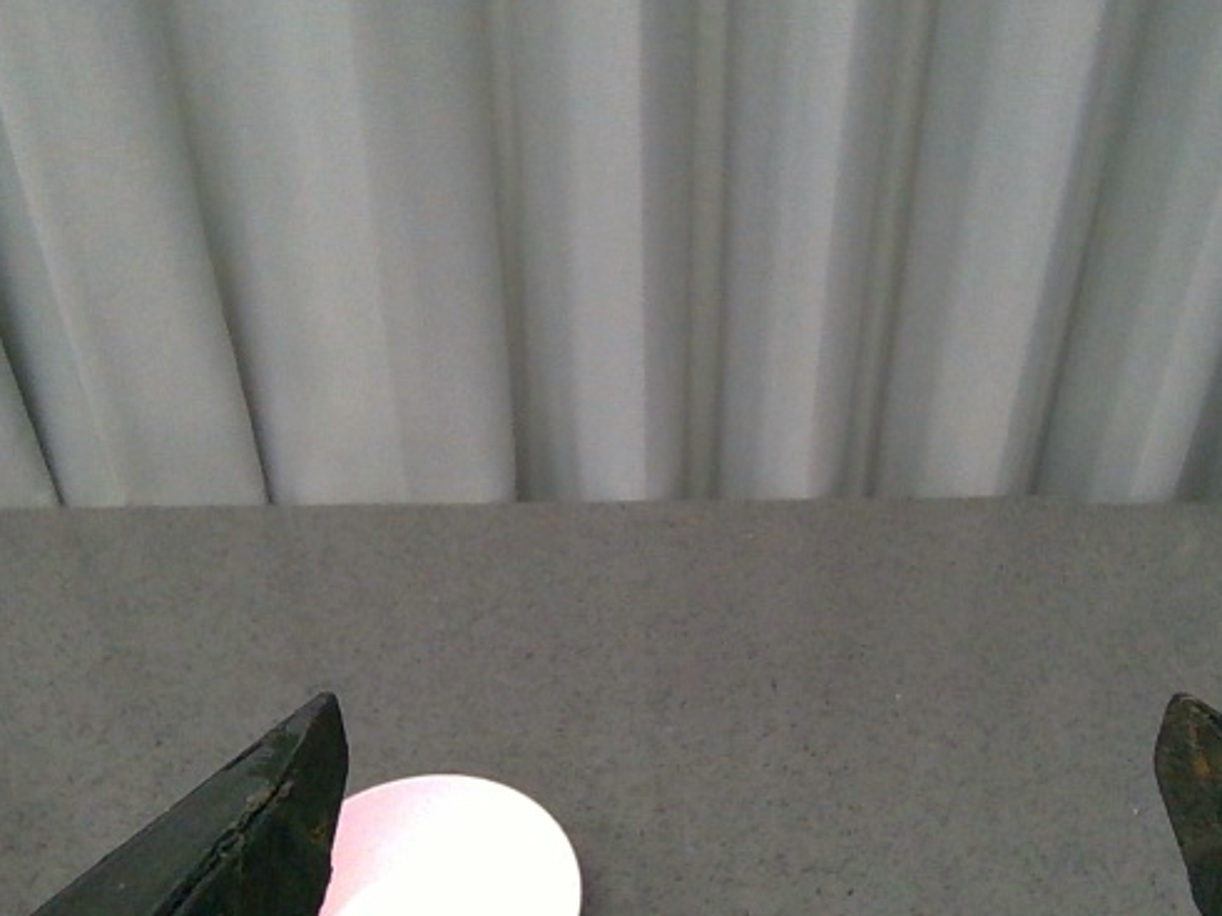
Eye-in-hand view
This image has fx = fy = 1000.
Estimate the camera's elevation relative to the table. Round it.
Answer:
The camera is at 36cm.
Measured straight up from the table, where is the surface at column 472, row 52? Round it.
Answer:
Its height is 29cm.
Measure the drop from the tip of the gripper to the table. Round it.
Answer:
I'd estimate 29cm.
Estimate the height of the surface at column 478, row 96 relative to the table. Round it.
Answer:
Its height is 27cm.
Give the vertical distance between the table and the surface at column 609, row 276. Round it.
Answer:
It's 16cm up.
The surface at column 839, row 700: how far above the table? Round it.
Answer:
Its height is 0cm.
